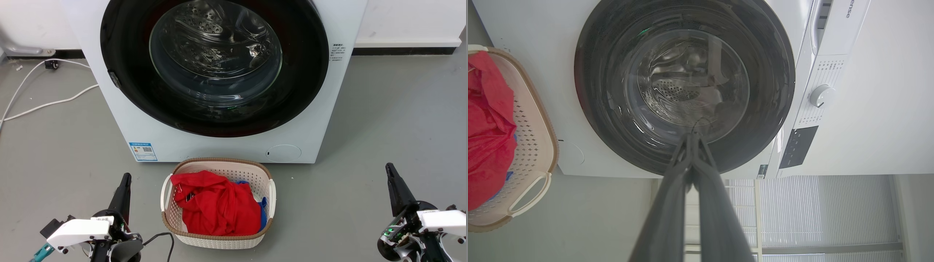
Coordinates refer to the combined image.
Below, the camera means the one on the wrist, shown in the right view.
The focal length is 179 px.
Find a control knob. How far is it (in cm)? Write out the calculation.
Location: (822, 96)
Endpoints: (815, 106), (827, 85)
Apparent size = √((827 − 815)² + (106 − 85)²) = 24 px
True size ≈ 5.7 cm
Distance from the camera = focal length × true size / apparent size = 179 × 5.7 / 24 = 42.5 cm
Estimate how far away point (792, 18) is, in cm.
35.2
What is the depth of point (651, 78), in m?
0.472
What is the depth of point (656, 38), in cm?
38.6
